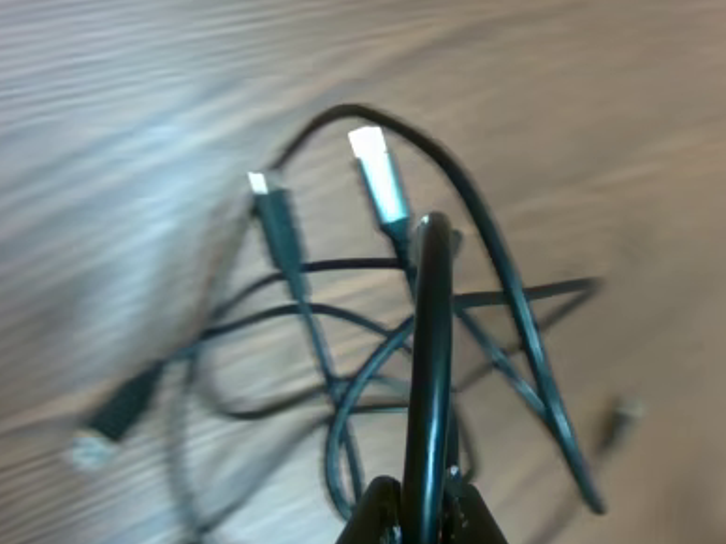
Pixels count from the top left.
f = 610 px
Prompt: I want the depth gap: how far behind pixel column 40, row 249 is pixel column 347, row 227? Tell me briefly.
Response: Roughly 2.2 inches.

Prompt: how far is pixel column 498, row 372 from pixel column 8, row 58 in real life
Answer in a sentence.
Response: I'd say 12.2 inches.

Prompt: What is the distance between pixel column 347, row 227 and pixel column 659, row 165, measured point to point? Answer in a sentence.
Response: That's roughly 10.4 inches.

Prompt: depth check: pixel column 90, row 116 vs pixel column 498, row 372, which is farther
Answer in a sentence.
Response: It would be pixel column 498, row 372.

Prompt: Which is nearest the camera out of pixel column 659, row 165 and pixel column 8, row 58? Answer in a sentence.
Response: Pixel column 8, row 58 is nearer.

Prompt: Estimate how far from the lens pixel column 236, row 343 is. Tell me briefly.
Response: 12.9 inches.

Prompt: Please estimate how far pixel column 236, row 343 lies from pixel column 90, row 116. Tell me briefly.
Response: 5.1 inches or so.

